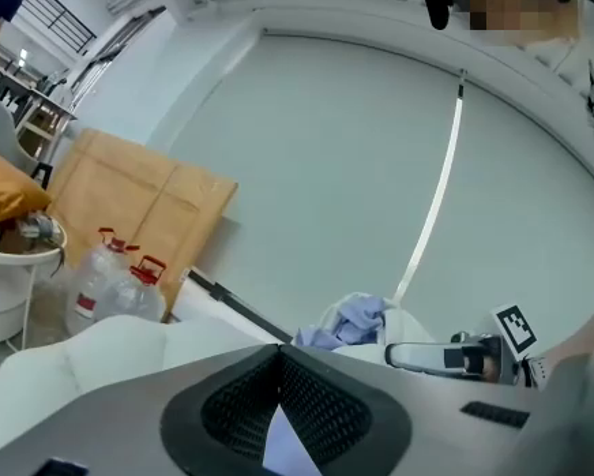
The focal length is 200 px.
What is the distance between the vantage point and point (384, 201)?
1093 mm

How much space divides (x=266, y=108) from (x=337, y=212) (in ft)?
3.024

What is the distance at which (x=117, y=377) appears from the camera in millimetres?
305

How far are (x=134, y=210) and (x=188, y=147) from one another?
0.640m

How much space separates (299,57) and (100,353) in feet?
7.013

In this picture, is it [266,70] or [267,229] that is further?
[266,70]

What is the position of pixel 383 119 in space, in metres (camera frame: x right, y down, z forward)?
(0.565, -0.761, 1.197)

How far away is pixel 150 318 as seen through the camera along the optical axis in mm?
646

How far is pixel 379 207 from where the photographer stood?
108.9 cm

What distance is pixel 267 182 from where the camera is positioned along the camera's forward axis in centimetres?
120.5

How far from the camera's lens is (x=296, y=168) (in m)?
1.199

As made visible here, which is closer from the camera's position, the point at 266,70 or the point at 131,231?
the point at 131,231

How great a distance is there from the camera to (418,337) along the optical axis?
0.693 feet

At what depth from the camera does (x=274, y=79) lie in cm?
139.1

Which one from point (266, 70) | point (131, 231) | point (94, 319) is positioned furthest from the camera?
point (266, 70)

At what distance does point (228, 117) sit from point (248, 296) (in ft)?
4.189

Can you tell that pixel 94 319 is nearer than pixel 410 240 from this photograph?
Yes

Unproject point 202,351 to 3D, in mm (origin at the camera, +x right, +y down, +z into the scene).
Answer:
(-253, 309, 480)

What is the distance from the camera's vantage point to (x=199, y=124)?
4.575ft

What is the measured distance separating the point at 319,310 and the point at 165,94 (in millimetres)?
1941

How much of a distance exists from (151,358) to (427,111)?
187.2 cm

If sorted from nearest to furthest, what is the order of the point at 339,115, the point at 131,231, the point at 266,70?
the point at 131,231 → the point at 339,115 → the point at 266,70

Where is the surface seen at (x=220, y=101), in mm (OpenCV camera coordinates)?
(-595, -1104, 1420)
